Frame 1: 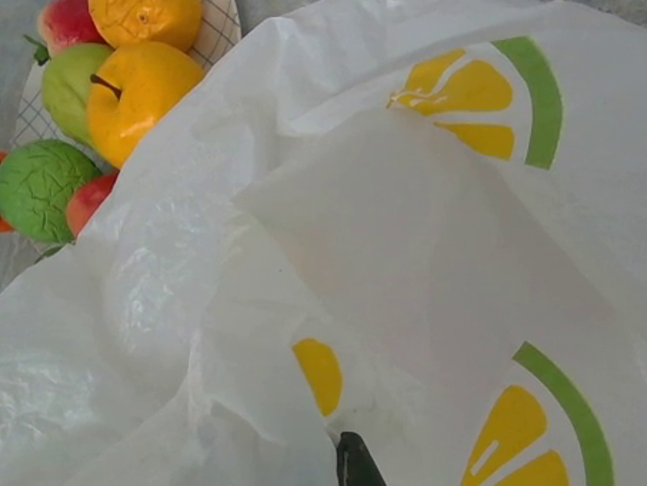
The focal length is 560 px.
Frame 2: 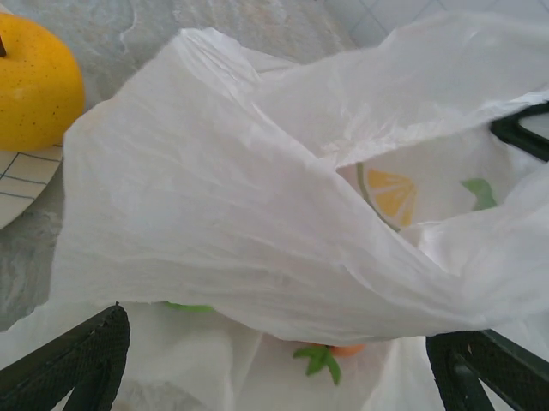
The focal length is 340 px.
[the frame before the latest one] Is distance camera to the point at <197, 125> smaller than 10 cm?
No
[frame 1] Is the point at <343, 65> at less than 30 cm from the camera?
Yes
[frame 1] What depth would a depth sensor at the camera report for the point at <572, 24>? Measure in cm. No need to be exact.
Roughly 21 cm
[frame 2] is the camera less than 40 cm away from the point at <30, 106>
Yes
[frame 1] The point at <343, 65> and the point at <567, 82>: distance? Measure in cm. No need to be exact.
Roughly 9 cm
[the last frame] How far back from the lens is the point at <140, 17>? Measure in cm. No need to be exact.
Roughly 34 cm
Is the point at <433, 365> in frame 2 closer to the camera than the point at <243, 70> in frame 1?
Yes
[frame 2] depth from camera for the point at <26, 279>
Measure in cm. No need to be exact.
Roughly 20 cm
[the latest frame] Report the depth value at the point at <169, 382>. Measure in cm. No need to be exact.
Roughly 22 cm
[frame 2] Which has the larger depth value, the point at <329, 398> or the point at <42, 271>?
The point at <329, 398>
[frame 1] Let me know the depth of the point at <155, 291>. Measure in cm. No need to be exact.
Roughly 22 cm
